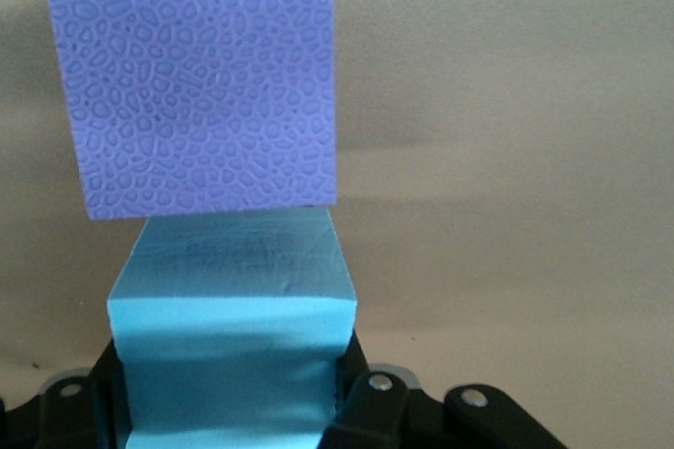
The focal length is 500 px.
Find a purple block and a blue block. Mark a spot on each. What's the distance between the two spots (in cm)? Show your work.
Purple block: pixel (197, 49), depth ~ 10.6 cm
Blue block: pixel (232, 306), depth ~ 11.9 cm
Offset in the image plane ~ 5.9 cm
Depth offset = 11.9 - 10.6 = 1.3 cm
Straight-line distance = sqrt(offset in the image plane**2 + depth offset**2) = sqrt(5.9**2 + 1.3**2) = 6.0 cm
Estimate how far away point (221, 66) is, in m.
0.107
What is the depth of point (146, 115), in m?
0.111
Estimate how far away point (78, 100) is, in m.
0.110
